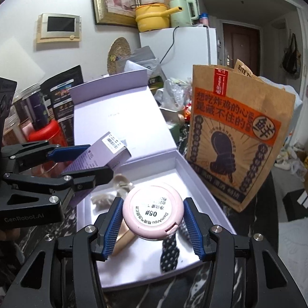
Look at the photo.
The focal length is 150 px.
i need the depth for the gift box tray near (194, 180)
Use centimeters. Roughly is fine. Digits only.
26
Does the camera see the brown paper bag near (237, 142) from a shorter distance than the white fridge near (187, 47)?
Yes.
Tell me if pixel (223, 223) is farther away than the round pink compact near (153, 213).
Yes.
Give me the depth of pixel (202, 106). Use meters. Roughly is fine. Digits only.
0.21
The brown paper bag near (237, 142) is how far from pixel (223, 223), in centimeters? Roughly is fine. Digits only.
12
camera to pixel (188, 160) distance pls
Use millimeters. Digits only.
291
